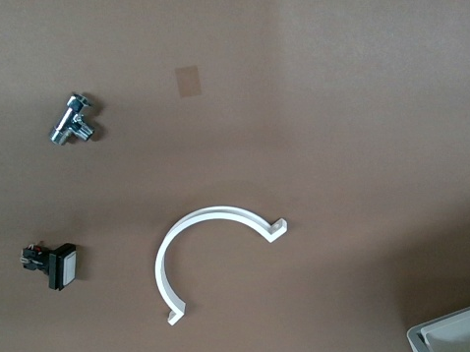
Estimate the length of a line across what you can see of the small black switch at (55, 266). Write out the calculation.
Actual size ≈ 6.4 cm
Edges: (24, 266), (76, 266)
Size in the image = 76 - 24 = 52 px
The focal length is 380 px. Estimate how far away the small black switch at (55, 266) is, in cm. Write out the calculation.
Depth = focal length × actual size / size in the image = 380 × 6.4 / 52 = 46.8 cm
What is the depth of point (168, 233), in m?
0.457
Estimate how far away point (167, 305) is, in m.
0.508
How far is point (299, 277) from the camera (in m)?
0.493
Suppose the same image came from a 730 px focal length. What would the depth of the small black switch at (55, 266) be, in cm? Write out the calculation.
Depth = focal length × actual size / size in the image = 730 × 6.4 / 52 = 89.8 cm
